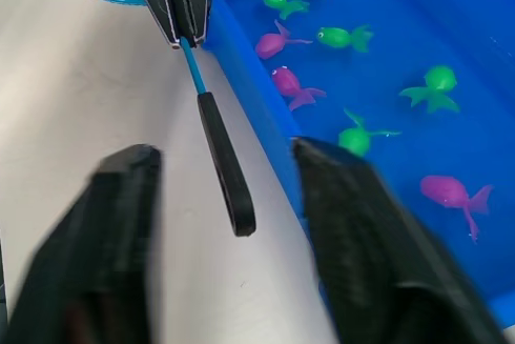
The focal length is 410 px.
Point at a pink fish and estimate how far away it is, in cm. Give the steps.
Location: (288, 85)
Edge pixels: (288, 70), (308, 103)
Size in the image = √((308 - 288)² + (103 - 70)²) = 39 px
Physical size ≈ 2.6 cm
Distance from the camera = focal length · physical size / size in the image = 410 · 2.6 / 39 = 27.3 cm
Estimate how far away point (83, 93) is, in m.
0.330
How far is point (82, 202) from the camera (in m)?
0.071
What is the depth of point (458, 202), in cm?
22.5
